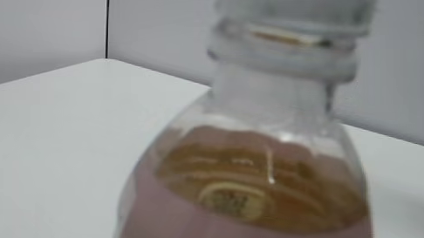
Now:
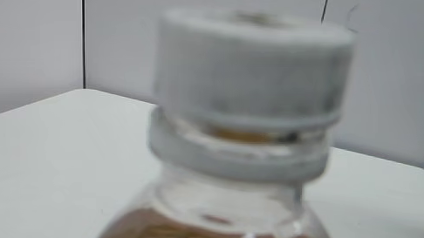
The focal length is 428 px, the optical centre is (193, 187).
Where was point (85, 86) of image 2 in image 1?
[107, 57]
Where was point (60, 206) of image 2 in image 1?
[86, 165]
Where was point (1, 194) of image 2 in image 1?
[30, 152]
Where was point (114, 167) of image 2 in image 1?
[136, 133]
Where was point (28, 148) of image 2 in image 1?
[54, 112]
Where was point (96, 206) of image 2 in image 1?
[119, 167]
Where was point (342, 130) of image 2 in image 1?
[359, 108]
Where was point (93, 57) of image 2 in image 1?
[116, 27]
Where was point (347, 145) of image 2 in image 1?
[363, 123]
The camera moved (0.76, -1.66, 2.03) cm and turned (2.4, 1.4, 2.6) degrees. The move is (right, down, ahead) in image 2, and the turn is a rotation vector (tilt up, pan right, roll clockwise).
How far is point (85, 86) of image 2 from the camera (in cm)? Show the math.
Match in image 1: (107, 57)
Lens distortion: small
Without the rotation = (107, 57) rotated by (-2.4, -1.4, -2.6) degrees = (92, 80)
Parallax in x = 92 − 85 = 7 px, too small to triangulate
Estimated depth ≈ 79.4 cm
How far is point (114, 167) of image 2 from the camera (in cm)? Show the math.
Match in image 1: (136, 133)
Lens distortion: small
Without the rotation = (136, 133) rotated by (-2.4, -1.4, -2.6) degrees = (124, 154)
Parallax in y = 154 − 167 = -13 px
Pixels from centre = 154 − 187 = -33 px
Depth = (focal length × move down − pixels from centre × move ahead) ÷ parallax = (428 × (-1.66) − (-33) × 2.03) ÷ (-13) = (-710.48 − (-66.99)) ÷ (-13) = -643.49 ÷ (-13) = 49.5 cm
